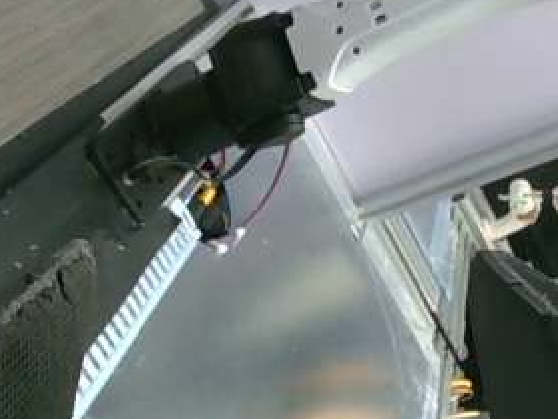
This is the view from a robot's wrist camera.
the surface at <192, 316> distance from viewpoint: 59.8 centimetres
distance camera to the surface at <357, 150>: 94.9 centimetres
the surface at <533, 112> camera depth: 87.2 centimetres
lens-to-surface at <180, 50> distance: 71.6 centimetres
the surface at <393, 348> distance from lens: 92.4 centimetres
